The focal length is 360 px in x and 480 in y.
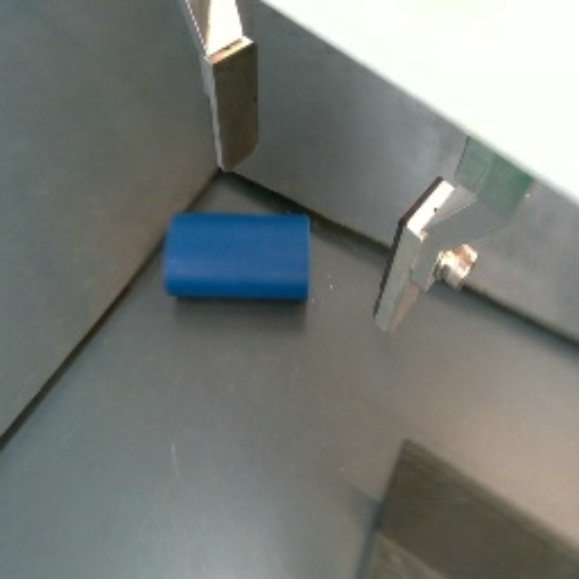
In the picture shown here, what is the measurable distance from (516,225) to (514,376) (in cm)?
7.9

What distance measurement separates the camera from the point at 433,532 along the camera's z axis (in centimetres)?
17.6

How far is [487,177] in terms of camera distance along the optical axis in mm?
94

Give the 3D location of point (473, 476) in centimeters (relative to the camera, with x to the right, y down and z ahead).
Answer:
(11.2, 8.1, 20.6)

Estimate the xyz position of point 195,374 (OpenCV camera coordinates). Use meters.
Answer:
(-0.058, 0.041, 0.236)

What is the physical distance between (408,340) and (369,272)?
51 millimetres

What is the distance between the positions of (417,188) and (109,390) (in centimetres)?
24.3

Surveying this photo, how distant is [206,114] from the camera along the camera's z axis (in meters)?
0.317

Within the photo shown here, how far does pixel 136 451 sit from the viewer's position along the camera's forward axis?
0.694 ft

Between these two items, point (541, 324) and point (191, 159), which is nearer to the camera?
point (541, 324)

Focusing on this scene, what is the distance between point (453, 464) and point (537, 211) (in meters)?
0.144

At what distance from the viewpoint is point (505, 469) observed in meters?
0.207

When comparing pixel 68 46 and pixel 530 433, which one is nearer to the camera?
pixel 530 433

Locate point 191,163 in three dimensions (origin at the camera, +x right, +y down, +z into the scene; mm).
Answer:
(-79, -83, 304)

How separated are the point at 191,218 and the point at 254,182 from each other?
0.257ft

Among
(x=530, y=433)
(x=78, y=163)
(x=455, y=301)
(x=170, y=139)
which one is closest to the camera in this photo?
(x=530, y=433)

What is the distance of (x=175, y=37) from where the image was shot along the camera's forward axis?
30.1 centimetres

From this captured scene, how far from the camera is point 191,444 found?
0.214 meters

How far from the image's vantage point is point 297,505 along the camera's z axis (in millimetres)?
198

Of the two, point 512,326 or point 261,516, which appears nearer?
point 261,516

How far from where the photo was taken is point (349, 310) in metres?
0.260

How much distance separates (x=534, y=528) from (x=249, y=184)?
0.878 ft

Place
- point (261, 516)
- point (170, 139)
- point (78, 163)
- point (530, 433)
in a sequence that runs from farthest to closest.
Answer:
point (170, 139), point (78, 163), point (530, 433), point (261, 516)
